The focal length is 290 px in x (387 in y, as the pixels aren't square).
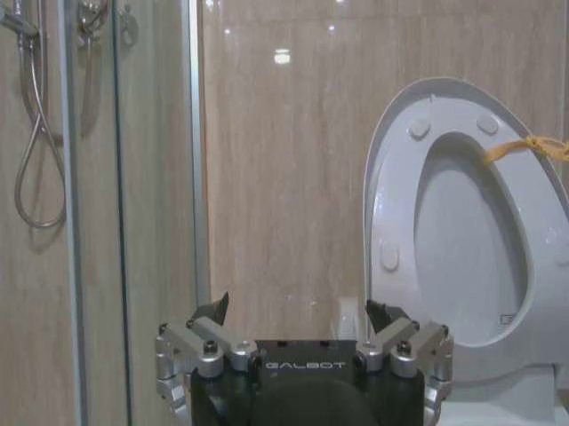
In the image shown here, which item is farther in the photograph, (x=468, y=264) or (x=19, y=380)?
(x=19, y=380)

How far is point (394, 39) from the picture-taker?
33.31 inches

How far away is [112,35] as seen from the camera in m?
0.467

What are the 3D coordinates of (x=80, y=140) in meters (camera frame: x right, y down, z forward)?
(-0.299, -0.083, 0.426)

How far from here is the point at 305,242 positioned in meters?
0.859

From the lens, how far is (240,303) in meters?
0.843

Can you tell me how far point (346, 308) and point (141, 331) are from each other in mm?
469

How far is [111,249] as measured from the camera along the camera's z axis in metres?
0.443

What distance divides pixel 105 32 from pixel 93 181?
182 mm

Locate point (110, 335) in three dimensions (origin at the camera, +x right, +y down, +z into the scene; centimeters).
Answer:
(-25.7, 13.3, 42.9)

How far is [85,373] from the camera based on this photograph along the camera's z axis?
15.43 inches

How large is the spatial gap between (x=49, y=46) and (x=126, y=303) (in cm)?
70.4

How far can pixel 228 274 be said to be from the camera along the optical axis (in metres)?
0.843

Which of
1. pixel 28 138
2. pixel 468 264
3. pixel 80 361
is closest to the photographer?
pixel 80 361

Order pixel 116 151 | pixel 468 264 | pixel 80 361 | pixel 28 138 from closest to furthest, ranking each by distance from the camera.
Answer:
1. pixel 80 361
2. pixel 116 151
3. pixel 468 264
4. pixel 28 138

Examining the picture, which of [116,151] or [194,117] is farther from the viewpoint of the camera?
[194,117]

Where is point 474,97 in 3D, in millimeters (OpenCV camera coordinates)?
(400, -187, 599)

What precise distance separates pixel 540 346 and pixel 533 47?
66.3 centimetres

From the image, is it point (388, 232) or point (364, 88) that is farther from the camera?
point (364, 88)

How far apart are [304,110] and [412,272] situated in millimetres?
498

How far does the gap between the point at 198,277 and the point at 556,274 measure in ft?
2.513

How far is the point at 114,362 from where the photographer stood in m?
0.433

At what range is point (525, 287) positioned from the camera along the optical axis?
0.543 metres
